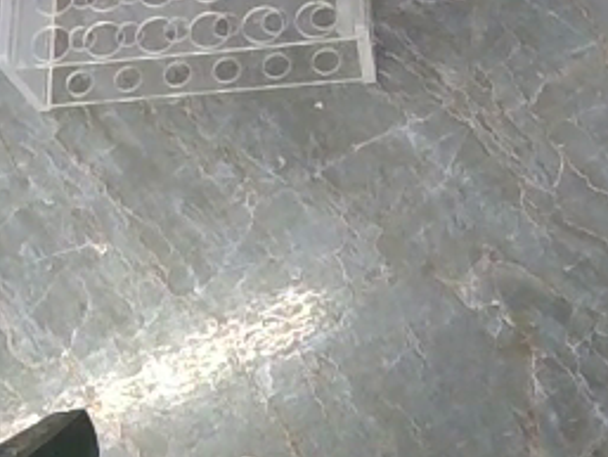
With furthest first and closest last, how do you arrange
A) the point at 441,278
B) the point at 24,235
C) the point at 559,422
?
the point at 24,235 → the point at 441,278 → the point at 559,422

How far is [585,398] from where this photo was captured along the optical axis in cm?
30.0

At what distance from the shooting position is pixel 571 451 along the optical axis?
295 mm

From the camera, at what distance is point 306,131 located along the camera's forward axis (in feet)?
1.15

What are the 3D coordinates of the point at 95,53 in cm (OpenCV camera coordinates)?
(-7.5, -6.3, 34.7)

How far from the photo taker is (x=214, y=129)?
1.167ft

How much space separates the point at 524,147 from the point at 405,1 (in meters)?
0.08

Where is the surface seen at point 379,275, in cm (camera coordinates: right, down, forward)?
(2.7, 1.7, 32.6)

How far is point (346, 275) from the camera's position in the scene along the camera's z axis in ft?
1.07

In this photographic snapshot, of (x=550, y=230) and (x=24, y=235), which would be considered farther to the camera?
(x=24, y=235)

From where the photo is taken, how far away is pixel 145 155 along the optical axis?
1.168 ft

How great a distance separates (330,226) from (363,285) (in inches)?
1.01

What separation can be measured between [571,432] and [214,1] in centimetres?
20.5

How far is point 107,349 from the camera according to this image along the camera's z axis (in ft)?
1.08

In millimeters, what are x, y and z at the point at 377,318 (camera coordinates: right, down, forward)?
(26, 32, 320)

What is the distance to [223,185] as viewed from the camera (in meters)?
0.35

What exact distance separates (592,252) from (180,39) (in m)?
0.17

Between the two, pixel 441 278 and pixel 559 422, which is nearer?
pixel 559 422

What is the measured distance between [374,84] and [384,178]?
0.128ft

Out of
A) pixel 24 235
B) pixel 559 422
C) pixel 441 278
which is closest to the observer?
pixel 559 422

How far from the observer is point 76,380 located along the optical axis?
32.8cm

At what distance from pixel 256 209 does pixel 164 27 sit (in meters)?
0.08

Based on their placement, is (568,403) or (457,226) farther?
(457,226)
